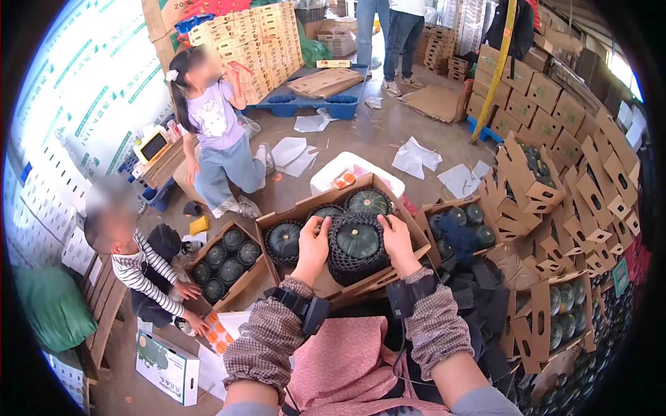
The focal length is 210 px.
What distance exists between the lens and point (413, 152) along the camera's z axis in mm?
1244

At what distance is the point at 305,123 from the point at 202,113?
82.3 cm

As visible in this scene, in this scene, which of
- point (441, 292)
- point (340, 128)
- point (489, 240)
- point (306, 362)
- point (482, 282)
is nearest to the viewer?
point (441, 292)

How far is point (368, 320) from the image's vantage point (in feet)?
1.25

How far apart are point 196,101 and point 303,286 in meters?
0.88

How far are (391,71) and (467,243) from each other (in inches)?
65.49

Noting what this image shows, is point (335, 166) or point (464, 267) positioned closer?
point (464, 267)

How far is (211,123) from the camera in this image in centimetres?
81.0

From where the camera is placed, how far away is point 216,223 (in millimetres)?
981

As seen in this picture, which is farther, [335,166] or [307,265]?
[335,166]

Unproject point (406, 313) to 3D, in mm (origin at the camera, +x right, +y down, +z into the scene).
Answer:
(131, 201, 313)

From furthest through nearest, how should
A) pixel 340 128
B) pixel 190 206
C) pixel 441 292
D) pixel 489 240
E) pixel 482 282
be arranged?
pixel 340 128 → pixel 190 206 → pixel 489 240 → pixel 482 282 → pixel 441 292

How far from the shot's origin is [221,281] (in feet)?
2.48

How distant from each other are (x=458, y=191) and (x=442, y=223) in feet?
1.41

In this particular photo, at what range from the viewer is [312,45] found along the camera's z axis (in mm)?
1979

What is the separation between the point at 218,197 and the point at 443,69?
9.870 feet

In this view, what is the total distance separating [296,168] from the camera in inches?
46.81

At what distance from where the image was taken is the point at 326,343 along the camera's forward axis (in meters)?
0.37

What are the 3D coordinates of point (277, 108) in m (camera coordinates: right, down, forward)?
(-0.386, -0.642, 1.414)

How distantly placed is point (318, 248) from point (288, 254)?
12.9 centimetres

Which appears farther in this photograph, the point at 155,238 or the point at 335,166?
the point at 335,166

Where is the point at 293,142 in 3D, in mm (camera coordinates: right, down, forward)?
(-233, -339, 1283)

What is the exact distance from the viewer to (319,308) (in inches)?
12.52
